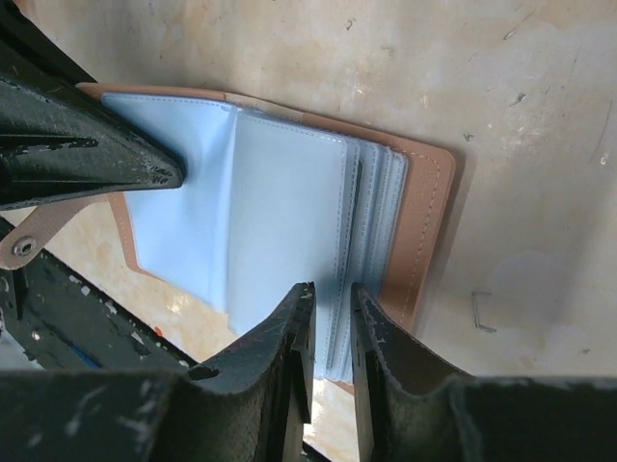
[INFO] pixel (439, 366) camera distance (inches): 3.0
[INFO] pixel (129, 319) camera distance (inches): 11.0
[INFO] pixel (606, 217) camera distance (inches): 4.1
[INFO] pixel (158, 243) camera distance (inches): 8.5
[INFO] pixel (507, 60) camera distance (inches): 4.4
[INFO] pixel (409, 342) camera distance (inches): 3.6
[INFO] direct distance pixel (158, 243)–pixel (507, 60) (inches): 6.9
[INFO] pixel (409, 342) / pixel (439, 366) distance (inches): 0.6
